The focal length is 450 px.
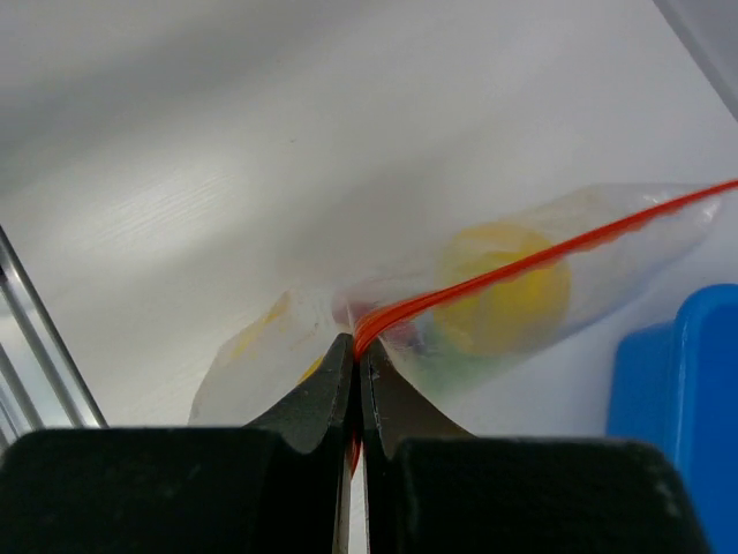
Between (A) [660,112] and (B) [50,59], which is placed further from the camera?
(A) [660,112]

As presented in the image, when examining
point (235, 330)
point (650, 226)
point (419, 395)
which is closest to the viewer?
point (419, 395)

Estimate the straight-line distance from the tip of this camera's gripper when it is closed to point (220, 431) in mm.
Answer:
116

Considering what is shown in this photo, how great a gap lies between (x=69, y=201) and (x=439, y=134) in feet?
1.179

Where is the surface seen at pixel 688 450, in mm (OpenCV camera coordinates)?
(218, 116, 304)

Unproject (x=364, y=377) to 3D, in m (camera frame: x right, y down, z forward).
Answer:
(-0.001, 0.022, 0.103)

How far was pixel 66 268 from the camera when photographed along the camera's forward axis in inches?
16.00

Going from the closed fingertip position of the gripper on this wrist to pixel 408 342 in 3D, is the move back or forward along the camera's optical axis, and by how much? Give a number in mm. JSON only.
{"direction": "forward", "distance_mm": 274}

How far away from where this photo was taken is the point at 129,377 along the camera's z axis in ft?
1.304

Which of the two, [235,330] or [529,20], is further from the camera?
[529,20]

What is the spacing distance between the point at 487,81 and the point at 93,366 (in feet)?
1.538

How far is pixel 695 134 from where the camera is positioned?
1.591 ft

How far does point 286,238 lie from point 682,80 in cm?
46.7

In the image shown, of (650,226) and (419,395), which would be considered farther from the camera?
(650,226)

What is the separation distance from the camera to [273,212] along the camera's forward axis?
42.9 cm

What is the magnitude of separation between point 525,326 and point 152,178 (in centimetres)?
38.2

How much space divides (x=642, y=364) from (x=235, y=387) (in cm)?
35.4

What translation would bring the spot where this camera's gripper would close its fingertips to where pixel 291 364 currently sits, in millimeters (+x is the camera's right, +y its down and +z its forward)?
(-67, 56, 263)

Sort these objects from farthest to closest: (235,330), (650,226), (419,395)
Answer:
1. (650,226)
2. (235,330)
3. (419,395)

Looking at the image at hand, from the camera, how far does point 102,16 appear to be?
443mm

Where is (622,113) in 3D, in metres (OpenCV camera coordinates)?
(0.271, -0.179, 0.478)

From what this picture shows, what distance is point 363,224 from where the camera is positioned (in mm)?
434

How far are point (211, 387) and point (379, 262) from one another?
0.190 metres

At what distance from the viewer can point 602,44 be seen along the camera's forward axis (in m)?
0.489

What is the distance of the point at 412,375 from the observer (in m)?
0.418

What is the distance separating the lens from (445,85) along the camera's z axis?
0.463 m

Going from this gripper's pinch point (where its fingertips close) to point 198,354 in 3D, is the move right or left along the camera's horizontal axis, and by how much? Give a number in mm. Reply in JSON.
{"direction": "left", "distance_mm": 149}
